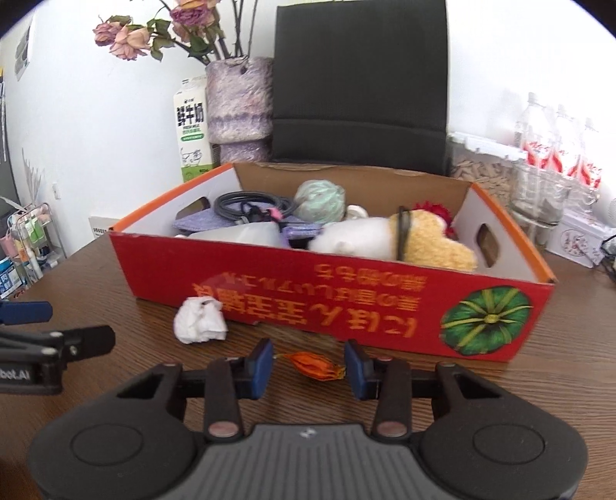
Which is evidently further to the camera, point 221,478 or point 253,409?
point 253,409

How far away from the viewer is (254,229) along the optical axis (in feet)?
0.688

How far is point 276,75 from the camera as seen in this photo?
34.3 centimetres

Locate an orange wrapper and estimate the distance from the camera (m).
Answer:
(313, 365), 0.165 m

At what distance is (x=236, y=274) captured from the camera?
0.174 metres

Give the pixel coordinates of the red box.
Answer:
[331, 284]

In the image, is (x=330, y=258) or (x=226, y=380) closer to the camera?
(x=226, y=380)

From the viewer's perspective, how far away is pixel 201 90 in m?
0.413

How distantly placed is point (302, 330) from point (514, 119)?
0.475 m

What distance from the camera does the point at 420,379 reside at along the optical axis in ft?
0.283

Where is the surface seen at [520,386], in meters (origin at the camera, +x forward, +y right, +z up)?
(0.146, 0.144, -0.074)

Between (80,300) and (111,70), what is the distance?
31.37 inches

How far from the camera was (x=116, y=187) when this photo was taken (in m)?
0.768

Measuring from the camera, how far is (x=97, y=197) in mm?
837

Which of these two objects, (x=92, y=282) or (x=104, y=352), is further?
(x=92, y=282)

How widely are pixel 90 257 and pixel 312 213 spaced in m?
0.310

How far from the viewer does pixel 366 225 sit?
0.745 ft

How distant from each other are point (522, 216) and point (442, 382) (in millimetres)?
320

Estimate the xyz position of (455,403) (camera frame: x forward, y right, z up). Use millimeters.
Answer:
(63, 38, -33)
